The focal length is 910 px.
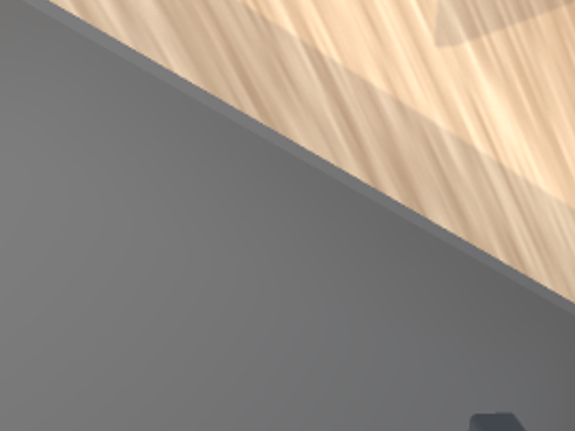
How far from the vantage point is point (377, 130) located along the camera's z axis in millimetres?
271

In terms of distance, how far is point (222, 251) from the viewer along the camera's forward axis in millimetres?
262

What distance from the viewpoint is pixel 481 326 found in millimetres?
294

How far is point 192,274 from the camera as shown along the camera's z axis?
0.261m

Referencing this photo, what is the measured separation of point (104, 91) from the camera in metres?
0.241

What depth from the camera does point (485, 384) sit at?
30.0cm
